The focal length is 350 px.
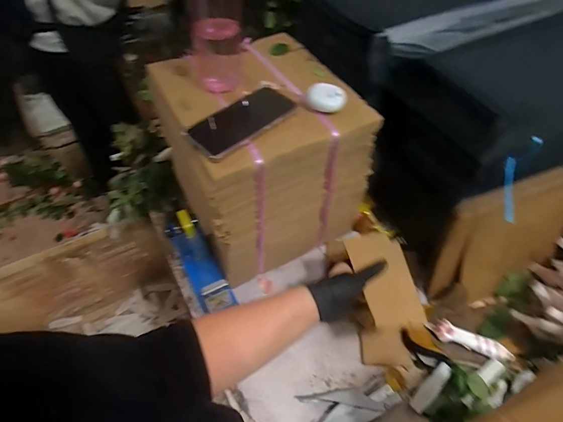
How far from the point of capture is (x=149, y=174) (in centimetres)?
85.2

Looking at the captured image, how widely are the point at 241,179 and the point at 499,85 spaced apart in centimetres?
41.3

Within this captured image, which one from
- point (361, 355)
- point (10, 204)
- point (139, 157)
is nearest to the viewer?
point (361, 355)

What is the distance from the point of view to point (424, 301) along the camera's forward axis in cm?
62.5

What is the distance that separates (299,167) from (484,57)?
1.077 feet

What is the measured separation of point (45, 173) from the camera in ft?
7.60

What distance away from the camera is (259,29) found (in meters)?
1.12

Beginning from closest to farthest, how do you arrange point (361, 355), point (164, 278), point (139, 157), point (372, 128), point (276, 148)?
point (276, 148), point (372, 128), point (361, 355), point (139, 157), point (164, 278)

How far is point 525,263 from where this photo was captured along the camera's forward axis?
2.229 feet

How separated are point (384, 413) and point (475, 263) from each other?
0.971ft

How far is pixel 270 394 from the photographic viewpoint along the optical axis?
563mm

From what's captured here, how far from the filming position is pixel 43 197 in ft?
6.74

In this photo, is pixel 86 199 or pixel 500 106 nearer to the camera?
pixel 500 106

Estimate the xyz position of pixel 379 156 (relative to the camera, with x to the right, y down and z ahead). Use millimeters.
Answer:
(192, -106, 682)

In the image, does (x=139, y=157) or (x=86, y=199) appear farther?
(x=86, y=199)

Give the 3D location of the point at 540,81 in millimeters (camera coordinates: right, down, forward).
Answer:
(388, -195, 524)

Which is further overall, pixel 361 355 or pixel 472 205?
pixel 361 355

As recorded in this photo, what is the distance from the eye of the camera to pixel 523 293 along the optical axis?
2.190ft

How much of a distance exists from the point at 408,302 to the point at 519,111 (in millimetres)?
329

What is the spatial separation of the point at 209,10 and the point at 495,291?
2.345 ft

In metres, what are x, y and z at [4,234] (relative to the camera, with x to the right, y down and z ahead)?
(-1.459, 0.126, 1.843)

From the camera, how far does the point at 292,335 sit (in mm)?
439

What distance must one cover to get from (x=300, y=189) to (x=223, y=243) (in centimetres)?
15.0
